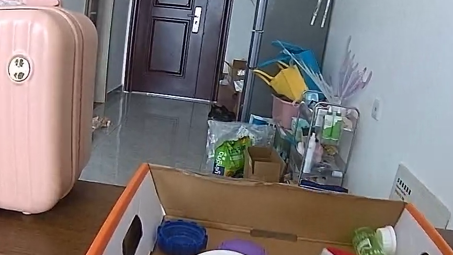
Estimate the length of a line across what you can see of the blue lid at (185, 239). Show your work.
Physical span ≈ 5.3 cm
Edges: (157, 239), (207, 239)
Span in pixels = 207 - 157 = 50 px
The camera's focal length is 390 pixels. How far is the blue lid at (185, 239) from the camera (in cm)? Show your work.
Depth = focal length · physical span / span in pixels = 390 · 5.3 / 50 = 41.3 cm
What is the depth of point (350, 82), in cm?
213.9
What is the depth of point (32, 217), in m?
0.427
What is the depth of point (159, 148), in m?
2.987
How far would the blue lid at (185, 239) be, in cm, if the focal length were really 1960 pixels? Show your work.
Depth = focal length · physical span / span in pixels = 1960 · 5.3 / 50 = 207.8 cm
